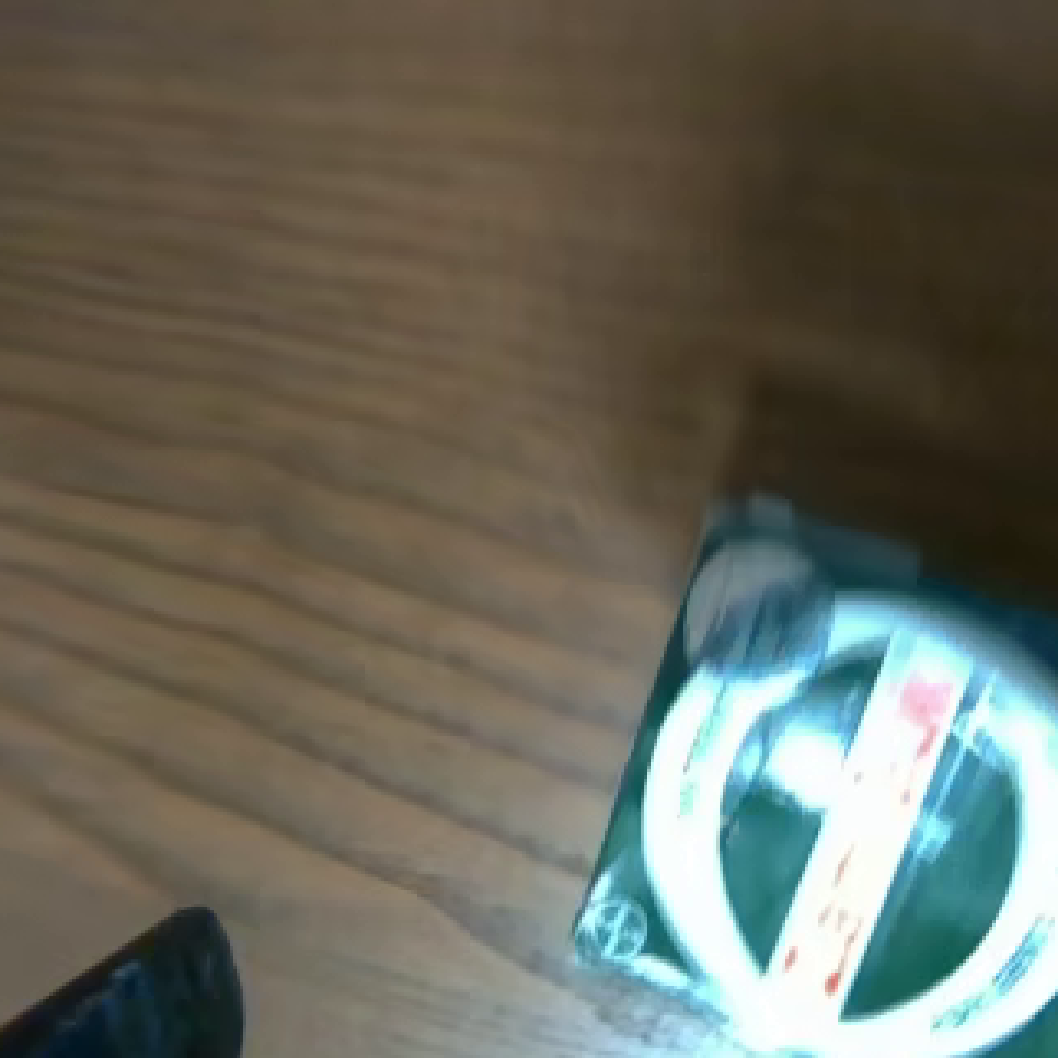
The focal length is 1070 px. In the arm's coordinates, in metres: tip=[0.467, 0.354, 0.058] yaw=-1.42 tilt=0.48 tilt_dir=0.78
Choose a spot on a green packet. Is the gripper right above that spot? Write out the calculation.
Green packet: at (918, 757)
Going straight down, the gripper lands at: (753, 865)
Error right in the picture ≈ 0.020 m
Error up in the picture ≈ 0.015 m
Picture right, in the arm's axes = (cos(yaw), sin(yaw)) = (cos(-1.42), sin(-1.42)) = (0.150, -0.989)
Picture up, in the arm's axes = (-sin(yaw), cos(yaw)) = (0.989, 0.150)
Move = error right · picture right + error up · picture up = 0.020 · (0.150, -0.989) + 0.015 · (0.989, 0.150) = (0.018, -0.018) m
Target = tip + move = (0.467, 0.354) + (0.018, -0.018) = (0.485, 0.336) m
Length of the move = √(0.018² + (-0.018)²) = 0.025 m
Lined up (within 0.02 m)? 0.025 ≥ 0.02, so no
